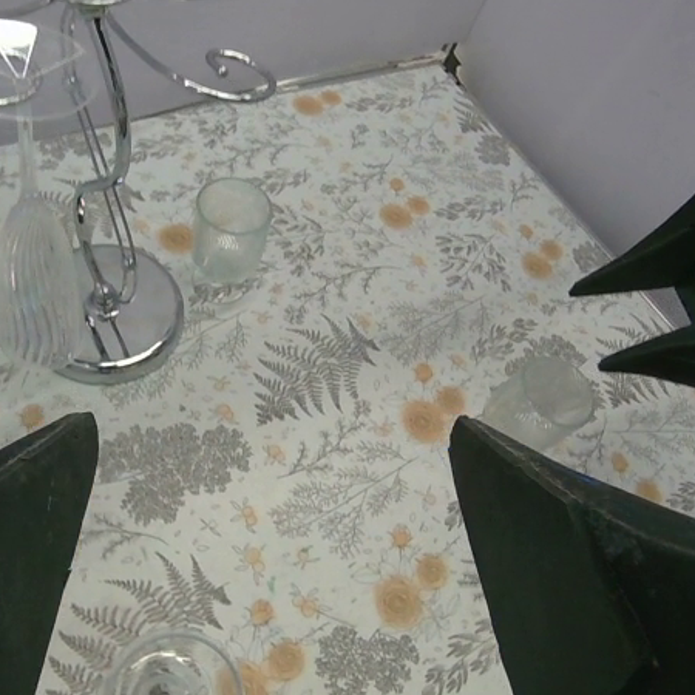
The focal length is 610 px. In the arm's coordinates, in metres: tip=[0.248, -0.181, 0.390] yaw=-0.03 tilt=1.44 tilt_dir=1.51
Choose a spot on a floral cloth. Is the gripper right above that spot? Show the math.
Floral cloth: at (277, 510)
Where the gripper would land: (166, 635)
Error right in the image ≈ 0.082 m
Error up in the image ≈ 0.102 m
Image right, in the arm's axes = (cos(yaw), sin(yaw)) = (cos(-0.03), sin(-0.03)) = (1.000, -0.030)
Image up, in the arm's axes = (-sin(yaw), cos(yaw)) = (0.030, 1.000)
Move = error right × image right + error up × image up = 0.082 × (1.000, -0.030) + 0.102 × (0.030, 1.000) = (0.085, 0.100) m
Goal = tip + move = (0.248, -0.181) + (0.085, 0.100) = (0.333, -0.081) m
Length of the move = √(0.085² + 0.100²) = 0.131 m
Lined up (within 0.02 m)? 0.131 ≥ 0.02, so no
